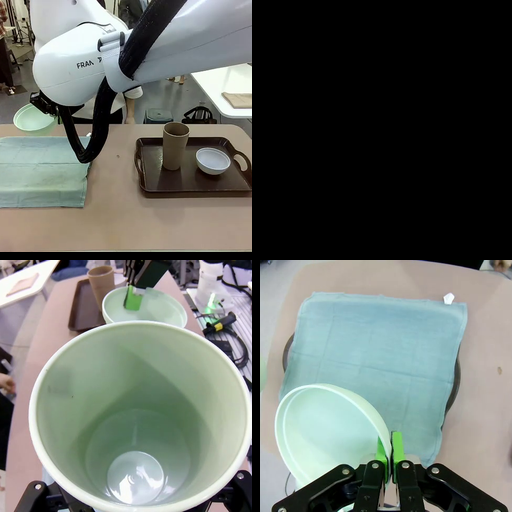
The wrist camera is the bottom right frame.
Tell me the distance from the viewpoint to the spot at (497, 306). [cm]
35.3 cm
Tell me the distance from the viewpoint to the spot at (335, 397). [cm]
15.5 cm
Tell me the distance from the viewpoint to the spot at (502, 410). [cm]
34.7 cm
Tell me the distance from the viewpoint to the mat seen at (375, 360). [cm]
40.7 cm
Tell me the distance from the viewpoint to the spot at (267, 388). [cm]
49.2 cm
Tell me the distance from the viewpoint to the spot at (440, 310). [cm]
36.4 cm
